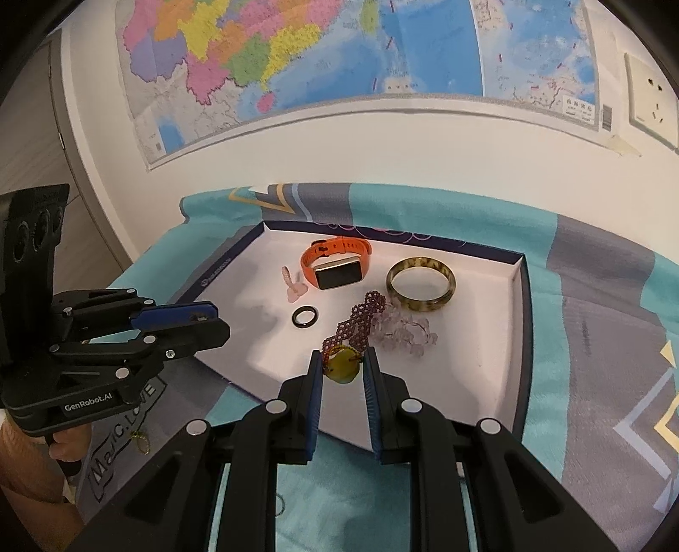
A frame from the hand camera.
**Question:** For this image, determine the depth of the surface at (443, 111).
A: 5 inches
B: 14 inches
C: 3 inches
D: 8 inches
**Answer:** D: 8 inches

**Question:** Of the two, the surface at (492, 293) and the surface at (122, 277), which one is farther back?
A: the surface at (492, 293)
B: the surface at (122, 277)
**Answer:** B: the surface at (122, 277)

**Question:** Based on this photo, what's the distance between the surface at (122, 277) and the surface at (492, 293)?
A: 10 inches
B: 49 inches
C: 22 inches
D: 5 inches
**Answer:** C: 22 inches

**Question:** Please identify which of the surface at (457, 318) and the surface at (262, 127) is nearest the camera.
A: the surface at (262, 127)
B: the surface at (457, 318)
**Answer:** B: the surface at (457, 318)

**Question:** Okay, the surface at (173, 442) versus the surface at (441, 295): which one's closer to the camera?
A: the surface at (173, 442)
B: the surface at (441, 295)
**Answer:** A: the surface at (173, 442)

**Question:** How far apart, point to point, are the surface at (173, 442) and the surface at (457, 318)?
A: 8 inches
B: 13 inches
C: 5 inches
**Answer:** A: 8 inches

